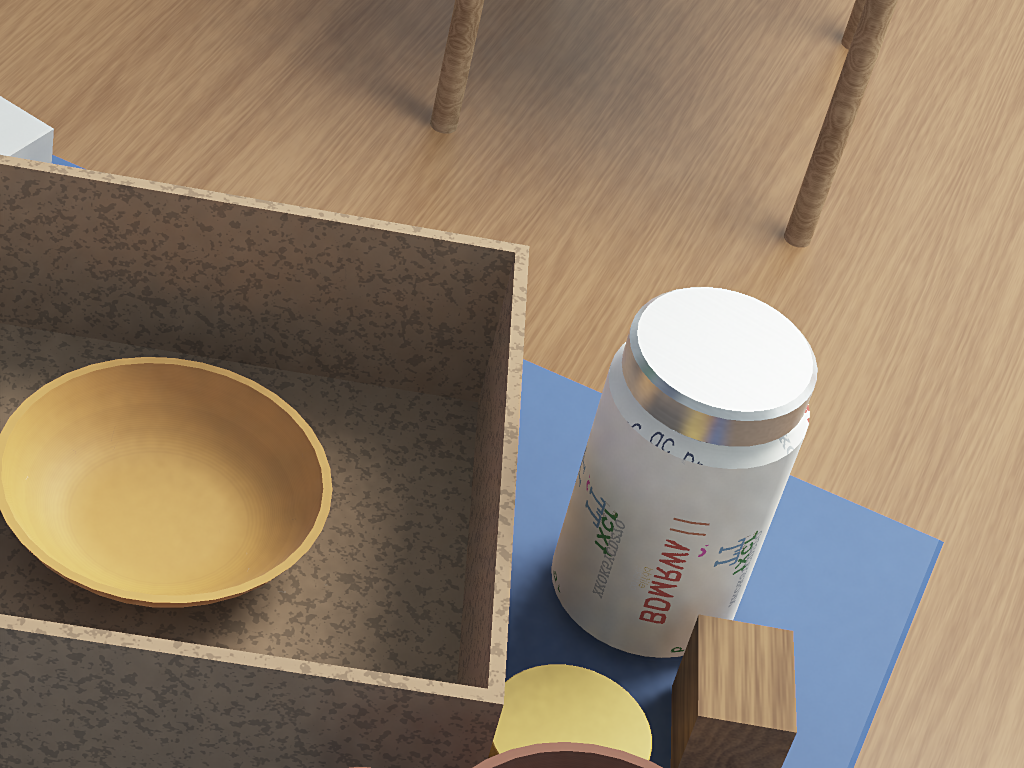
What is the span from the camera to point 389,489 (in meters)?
0.789

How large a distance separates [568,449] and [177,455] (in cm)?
14.2

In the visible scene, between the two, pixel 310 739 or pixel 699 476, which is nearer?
pixel 310 739

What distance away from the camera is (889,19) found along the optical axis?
2135mm

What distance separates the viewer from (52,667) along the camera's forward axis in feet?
2.082

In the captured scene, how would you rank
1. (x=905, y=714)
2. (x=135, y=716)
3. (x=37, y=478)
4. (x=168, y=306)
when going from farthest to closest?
(x=905, y=714) → (x=168, y=306) → (x=37, y=478) → (x=135, y=716)

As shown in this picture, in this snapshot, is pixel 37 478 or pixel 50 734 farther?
pixel 37 478

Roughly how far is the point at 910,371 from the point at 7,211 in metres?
1.541

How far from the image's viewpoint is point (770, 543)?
2.654ft

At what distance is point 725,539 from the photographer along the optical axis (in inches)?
28.20

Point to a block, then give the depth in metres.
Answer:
(734, 697), 0.706 metres

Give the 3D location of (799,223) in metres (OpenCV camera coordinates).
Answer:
(0.289, -0.161, 2.301)

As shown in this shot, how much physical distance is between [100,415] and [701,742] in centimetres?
23.0

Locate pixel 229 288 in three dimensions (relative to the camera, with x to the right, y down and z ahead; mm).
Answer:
(-98, -33, 796)

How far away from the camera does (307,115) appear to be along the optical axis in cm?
232.5

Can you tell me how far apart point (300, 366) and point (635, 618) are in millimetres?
162

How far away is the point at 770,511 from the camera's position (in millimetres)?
724

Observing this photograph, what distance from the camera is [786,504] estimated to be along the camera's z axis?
0.825 m
